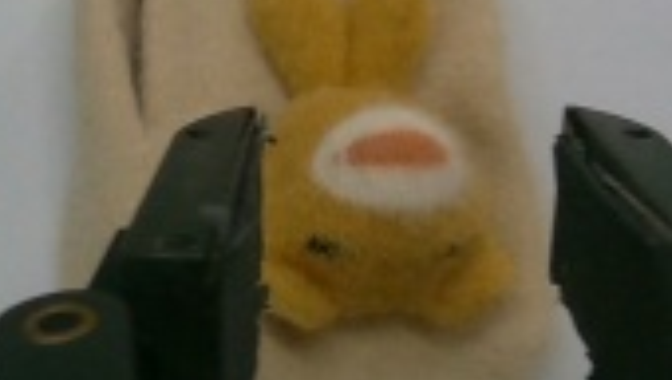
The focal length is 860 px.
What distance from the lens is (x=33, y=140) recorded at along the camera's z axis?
17.5 cm

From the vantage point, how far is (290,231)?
145 mm

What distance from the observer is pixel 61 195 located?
0.17 m

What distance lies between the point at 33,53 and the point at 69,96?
15mm

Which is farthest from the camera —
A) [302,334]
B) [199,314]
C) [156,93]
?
[156,93]

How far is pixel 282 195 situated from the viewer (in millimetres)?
146

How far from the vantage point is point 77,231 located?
16.6cm

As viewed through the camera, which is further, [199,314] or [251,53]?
[251,53]

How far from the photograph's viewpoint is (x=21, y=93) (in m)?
0.18

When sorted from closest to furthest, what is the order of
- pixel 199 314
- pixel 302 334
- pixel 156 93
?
pixel 199 314 → pixel 302 334 → pixel 156 93

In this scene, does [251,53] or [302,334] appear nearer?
[302,334]

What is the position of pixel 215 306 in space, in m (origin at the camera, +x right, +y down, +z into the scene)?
(-0.010, 0.010, 0.075)

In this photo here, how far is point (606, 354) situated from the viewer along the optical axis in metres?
0.09

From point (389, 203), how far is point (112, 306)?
78mm

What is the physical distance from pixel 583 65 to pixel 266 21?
6.7 centimetres

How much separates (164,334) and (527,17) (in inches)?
5.30

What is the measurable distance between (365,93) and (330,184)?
27mm

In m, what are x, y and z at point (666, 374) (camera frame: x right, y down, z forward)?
(0.028, 0.016, 0.074)

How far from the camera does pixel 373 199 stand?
0.476 ft

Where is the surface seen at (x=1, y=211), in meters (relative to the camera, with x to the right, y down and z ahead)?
(-0.065, 0.004, 0.168)

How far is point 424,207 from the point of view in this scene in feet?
0.48

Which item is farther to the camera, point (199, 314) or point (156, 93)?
point (156, 93)

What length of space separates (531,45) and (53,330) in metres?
0.14
